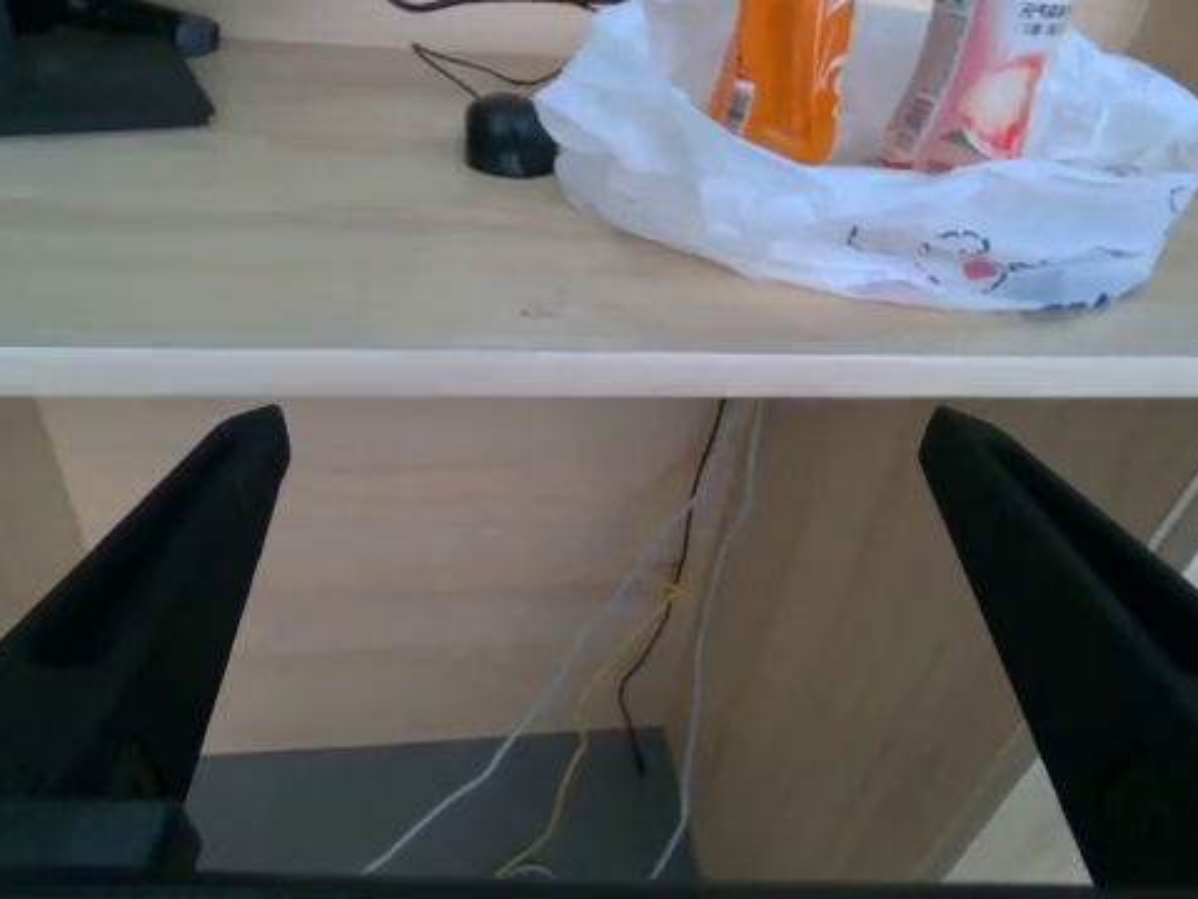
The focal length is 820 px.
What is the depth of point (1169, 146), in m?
0.399
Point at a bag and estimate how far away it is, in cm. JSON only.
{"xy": [1019, 235], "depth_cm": 33.0}
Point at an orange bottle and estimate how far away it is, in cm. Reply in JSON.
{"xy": [777, 98], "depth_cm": 40.8}
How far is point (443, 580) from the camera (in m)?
1.012
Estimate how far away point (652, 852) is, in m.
1.107
